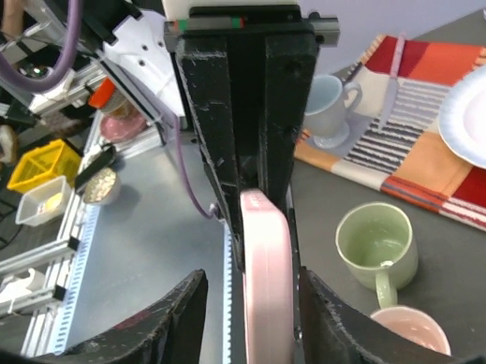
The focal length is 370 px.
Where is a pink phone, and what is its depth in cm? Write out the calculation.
Location: (267, 240)
Endpoints: (244, 320), (292, 318)
Size in pixels = √((292 − 244)² + (320 − 318)²) = 48 px
True size ≈ 1.2 cm
Depth = focal length × true size ÷ size in pixels = 370 × 1.2 ÷ 48 = 9.2 cm
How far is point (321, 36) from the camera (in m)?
0.166
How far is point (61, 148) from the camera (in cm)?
259.5
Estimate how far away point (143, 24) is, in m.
0.458
